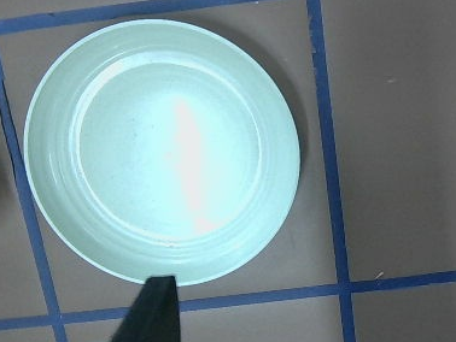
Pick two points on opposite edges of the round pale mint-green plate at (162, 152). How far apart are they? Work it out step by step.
True size ~ 19.9 cm
Opposite edges: (24, 141), (300, 162)
Size in the image = sqrt((300 - 24)**2 + (162 - 141)**2) = 277 px
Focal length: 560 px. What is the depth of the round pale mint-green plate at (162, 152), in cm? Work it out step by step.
Distance from the camera = focal length * true size / size in the image = 560 * 19.9 / 277 = 40.2 cm
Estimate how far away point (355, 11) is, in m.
0.406
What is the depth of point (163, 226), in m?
0.436
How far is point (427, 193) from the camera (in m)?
0.438
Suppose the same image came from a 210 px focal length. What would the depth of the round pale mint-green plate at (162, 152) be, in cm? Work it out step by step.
Distance from the camera = focal length * true size / size in the image = 210 * 19.9 / 277 = 15.1 cm
